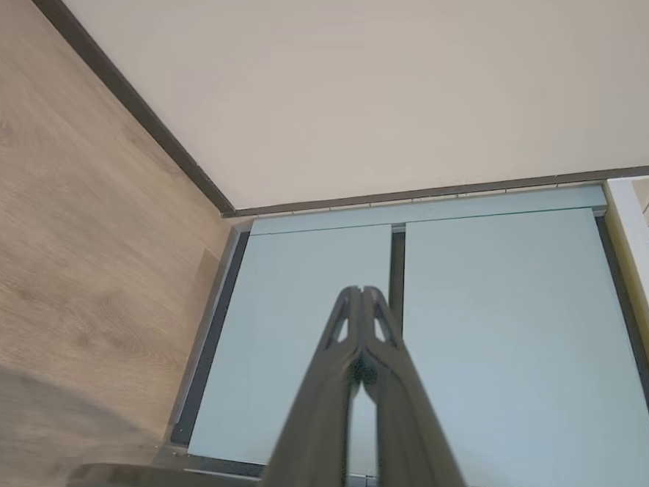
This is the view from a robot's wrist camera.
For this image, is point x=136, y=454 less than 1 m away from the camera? yes
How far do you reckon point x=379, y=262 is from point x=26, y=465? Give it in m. ~0.636 m
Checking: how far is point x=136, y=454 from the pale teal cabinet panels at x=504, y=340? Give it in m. ~0.692 m
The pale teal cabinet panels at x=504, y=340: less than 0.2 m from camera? no
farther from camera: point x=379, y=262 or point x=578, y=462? point x=379, y=262
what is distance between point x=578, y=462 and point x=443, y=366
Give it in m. ~0.220 m
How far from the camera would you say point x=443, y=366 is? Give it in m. ~0.578 m
